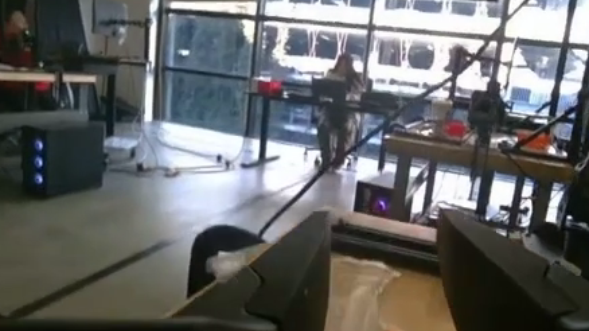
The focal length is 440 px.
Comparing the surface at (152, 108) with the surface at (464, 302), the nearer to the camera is the surface at (464, 302).
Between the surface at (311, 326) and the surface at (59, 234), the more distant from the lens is the surface at (59, 234).
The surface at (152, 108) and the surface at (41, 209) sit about 2.56 meters from each other.
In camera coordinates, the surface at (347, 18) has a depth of 4.47 meters.
